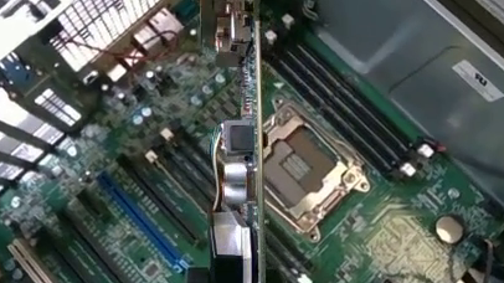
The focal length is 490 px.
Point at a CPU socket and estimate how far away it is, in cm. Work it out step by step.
Position in the image: (312, 168)
Endpoints: (270, 205), (331, 134)
Size in the image = sqrt((331 - 270)**2 + (205 - 134)**2) = 94 px
Real size ~ 7.4 cm
Distance from the camera = focal length * real size / size in the image = 490 * 7.4 / 94 = 38.6 cm
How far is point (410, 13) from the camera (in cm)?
27.9
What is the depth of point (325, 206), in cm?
37.2
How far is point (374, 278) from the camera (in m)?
0.363
